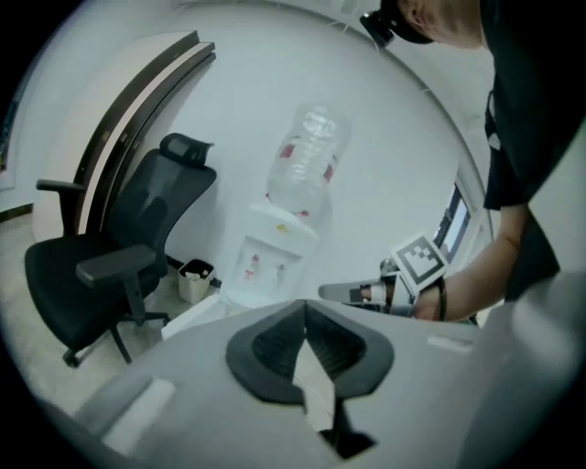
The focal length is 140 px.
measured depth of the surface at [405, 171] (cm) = 97.5
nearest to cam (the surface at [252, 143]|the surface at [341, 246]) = surface at [252, 143]
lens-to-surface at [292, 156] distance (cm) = 48.5
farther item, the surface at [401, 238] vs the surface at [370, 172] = surface at [401, 238]
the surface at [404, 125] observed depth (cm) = 85.0
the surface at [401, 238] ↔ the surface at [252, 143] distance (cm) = 149.9
